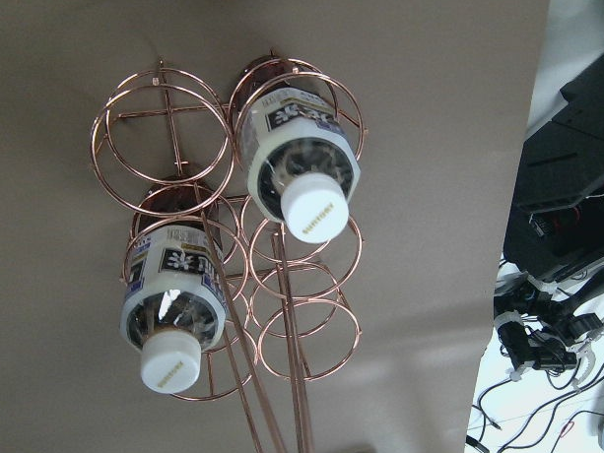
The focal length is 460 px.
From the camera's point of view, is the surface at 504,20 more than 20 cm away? Yes
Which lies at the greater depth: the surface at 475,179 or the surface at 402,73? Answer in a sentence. Between the surface at 475,179 and the surface at 402,73, the object deeper in the scene is the surface at 475,179.
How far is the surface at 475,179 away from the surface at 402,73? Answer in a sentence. The surface at 402,73 lies at a distance from the surface at 475,179 of about 15 cm.
